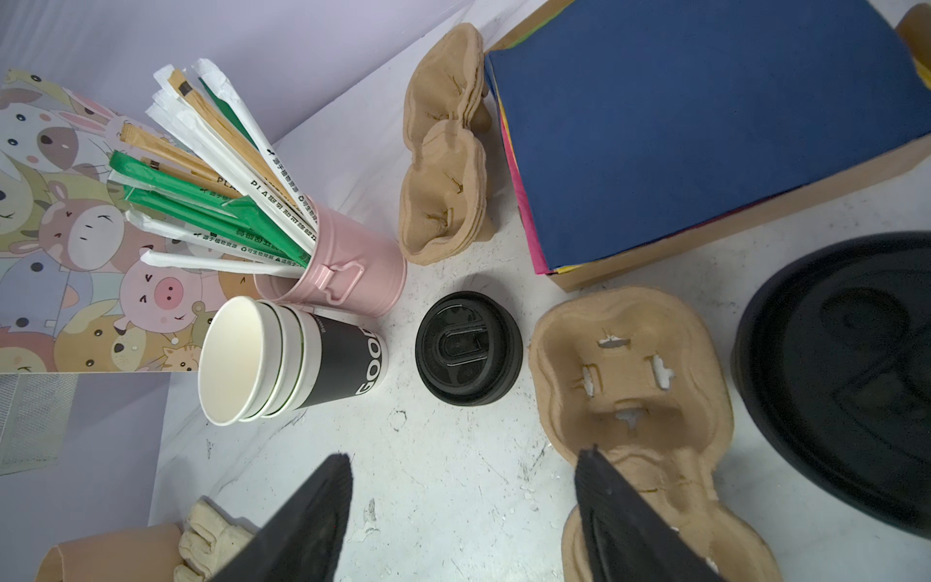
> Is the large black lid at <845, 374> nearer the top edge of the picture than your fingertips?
yes
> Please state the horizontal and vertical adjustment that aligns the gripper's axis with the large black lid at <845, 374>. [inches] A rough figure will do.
5 inches to the right and 1 inch up
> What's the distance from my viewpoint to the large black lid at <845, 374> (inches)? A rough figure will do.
4 inches
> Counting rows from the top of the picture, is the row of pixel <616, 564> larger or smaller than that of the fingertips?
larger
